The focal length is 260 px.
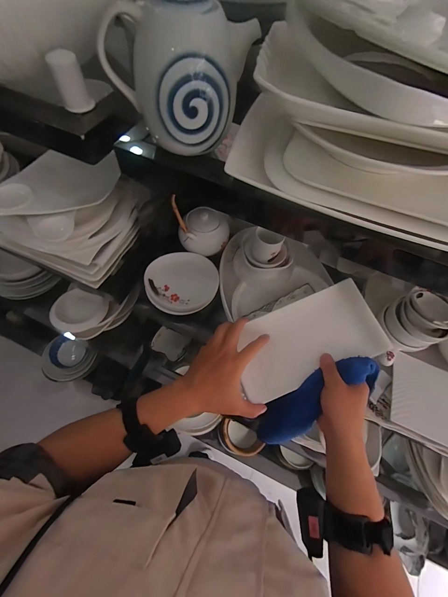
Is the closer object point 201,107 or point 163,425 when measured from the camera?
point 201,107

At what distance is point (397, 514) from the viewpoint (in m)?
1.10

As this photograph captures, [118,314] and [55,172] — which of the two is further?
[118,314]

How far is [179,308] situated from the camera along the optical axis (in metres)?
0.63

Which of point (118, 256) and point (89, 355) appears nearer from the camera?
point (118, 256)

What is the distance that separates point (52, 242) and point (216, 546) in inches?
23.41

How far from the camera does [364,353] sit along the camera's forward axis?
440 mm

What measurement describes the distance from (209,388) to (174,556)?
203mm

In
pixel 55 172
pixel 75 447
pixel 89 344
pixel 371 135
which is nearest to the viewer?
pixel 371 135

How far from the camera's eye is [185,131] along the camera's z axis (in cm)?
33.0

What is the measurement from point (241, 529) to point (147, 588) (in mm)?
135

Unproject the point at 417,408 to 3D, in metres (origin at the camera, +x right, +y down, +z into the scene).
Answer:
(0.427, 0.242, 0.583)

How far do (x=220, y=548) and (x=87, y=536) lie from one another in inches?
4.54

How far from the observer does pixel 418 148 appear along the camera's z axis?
293 millimetres

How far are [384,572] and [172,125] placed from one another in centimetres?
61.0

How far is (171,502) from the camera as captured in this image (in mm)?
262

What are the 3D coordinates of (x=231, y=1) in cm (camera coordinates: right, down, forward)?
(0.8, -32.4, 28.8)

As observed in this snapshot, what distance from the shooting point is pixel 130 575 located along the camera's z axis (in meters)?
0.19

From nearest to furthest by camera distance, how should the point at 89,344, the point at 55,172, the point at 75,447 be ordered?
1. the point at 75,447
2. the point at 55,172
3. the point at 89,344

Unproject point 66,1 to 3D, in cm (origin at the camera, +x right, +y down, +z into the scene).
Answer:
(-22.7, -42.7, 38.0)

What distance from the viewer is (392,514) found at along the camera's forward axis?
43.58 inches

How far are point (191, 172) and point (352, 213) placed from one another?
24.5 cm

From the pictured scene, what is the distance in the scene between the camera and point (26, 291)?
103.2 cm
